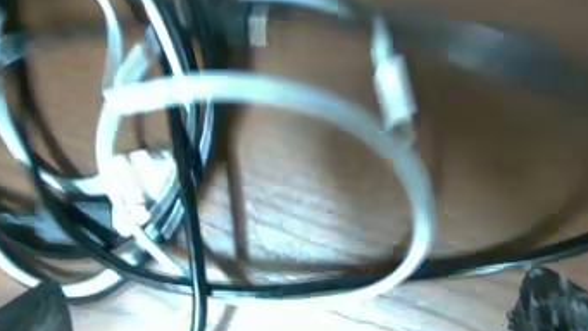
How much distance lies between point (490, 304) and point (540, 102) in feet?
0.189

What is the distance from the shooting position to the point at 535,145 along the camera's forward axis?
0.509ft

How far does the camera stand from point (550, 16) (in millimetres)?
153

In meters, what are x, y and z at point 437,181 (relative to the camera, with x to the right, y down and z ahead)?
(0.041, 0.004, 0.162)

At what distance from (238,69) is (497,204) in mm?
87

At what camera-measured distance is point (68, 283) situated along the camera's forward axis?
0.192 m

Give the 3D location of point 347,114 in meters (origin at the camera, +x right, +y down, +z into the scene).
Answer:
(0.016, -0.015, 0.168)

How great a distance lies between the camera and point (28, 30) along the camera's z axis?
0.195 metres

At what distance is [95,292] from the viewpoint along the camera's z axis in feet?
0.621

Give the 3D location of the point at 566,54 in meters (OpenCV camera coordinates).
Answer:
(0.074, -0.031, 0.153)

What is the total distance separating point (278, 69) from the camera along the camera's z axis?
0.567ft

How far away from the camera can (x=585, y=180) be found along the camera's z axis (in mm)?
152

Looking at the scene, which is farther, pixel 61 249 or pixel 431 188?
pixel 61 249

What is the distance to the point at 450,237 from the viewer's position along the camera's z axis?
0.161 meters

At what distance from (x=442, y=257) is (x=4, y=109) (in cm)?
15.8

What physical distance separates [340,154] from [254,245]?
3.9 cm

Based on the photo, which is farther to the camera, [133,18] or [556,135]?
[133,18]

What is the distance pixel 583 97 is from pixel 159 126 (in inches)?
4.98

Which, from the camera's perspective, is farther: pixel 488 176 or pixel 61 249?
pixel 61 249

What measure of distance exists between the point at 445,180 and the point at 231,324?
0.079m

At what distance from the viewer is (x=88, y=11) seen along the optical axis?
0.619ft
